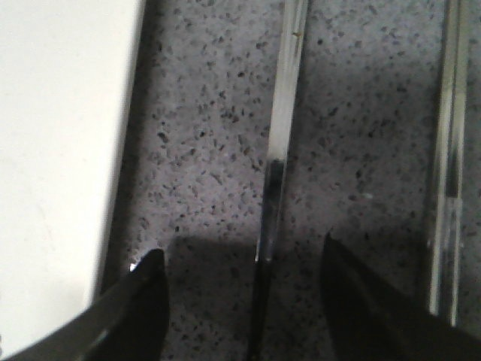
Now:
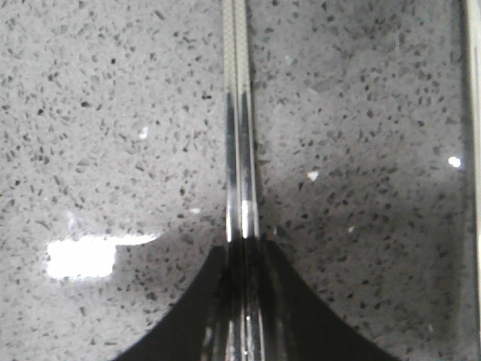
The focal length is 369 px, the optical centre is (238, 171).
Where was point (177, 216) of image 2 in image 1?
[352, 196]
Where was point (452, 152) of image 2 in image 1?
out of view
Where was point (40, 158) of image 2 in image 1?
[232, 115]
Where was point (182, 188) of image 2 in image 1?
[361, 170]
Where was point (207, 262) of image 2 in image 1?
on the gripper
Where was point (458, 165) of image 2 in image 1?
out of view
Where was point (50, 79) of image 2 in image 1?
[259, 47]
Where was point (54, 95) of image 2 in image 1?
[259, 62]
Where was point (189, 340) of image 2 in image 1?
on the gripper
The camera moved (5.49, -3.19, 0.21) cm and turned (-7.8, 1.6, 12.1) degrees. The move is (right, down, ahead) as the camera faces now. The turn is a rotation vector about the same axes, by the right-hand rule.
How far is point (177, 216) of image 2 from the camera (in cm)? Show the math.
Same point in image 1: (352, 196)
Lens distortion: small
With the camera's turn undone = (352, 196) rotated by (7.8, -1.6, -12.1) degrees = (339, 123)
Shift in x = 339 - 177 = 162 px
Pixels from centre = 339 - 238 = 101 px
Depth = (focal length * move right - pixels from centre * move ahead) / shift = (369 * 5.49 - 101 * 0.21) / 162 = (2025.81 - 21.21) / 162 = 2004.6 / 162 = 12.4 cm
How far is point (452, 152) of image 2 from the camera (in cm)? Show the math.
Same point in image 1: out of view, so can't triangulate
Estimated depth: about 12.0 cm
